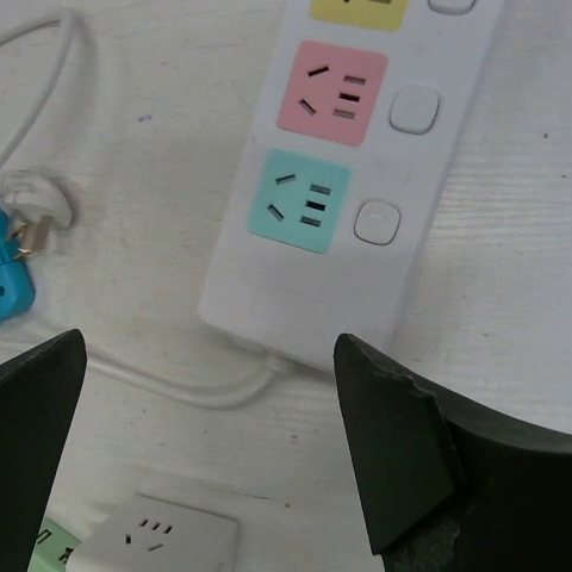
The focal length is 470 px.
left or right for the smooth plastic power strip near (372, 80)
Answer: Confirmed: right.
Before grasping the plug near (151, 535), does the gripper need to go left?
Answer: Yes
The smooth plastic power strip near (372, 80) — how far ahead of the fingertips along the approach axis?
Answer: It's 87 millimeters.
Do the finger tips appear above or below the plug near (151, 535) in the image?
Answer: The finger tips appear above the plug near (151, 535) in the image.
